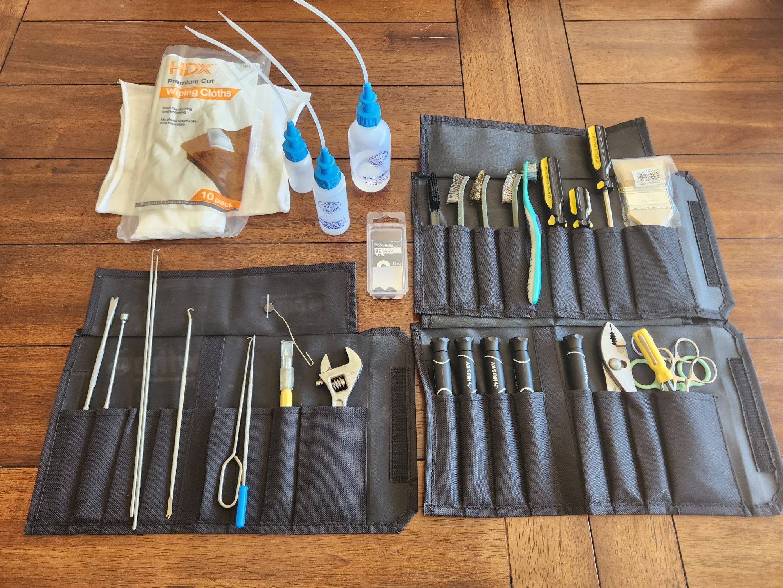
camera depth of the tool roll with screwdrivers at pixel x=216, y=396: 595 millimeters.
the point at x=601, y=162–the white cotton cloth rag at pixel x=261, y=156 distance: 423 millimeters.
depth to the white cotton cloth rag: 712 millimeters.
camera-to-stiff bristle brush at pixel x=530, y=219 distance: 644 millimeters.
distance between the stiff bristle brush at pixel x=530, y=219 and the tool roll with screwdrivers at pixel x=216, y=396: 400 millimeters.
range to the point at x=538, y=15: 837 millimeters.
further back: the hdx wiping cloths package or the spring hook tool at pixel x=143, y=392: The hdx wiping cloths package.
camera range to the point at x=615, y=187: 692 millimeters.
